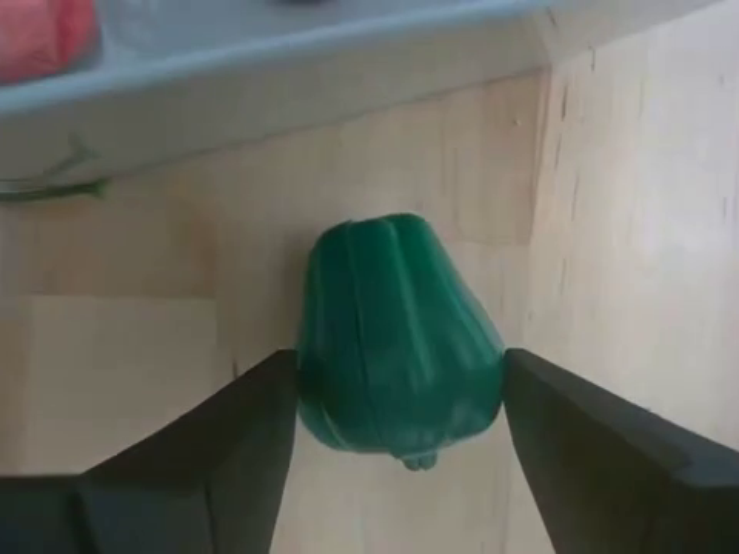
Find the distance between the green toy pepper at x=399, y=339 and the camera.

98 mm

Say how far the green toy pepper at x=399, y=339 is from pixel x=236, y=222.

52 mm

what depth is pixel x=408, y=487 at

144 mm

Give the depth of pixel x=268, y=413 relative to the camera.

80 mm

Say the depth of pixel x=314, y=191.

128 mm

From the camera, how far is pixel x=136, y=310?

115 mm

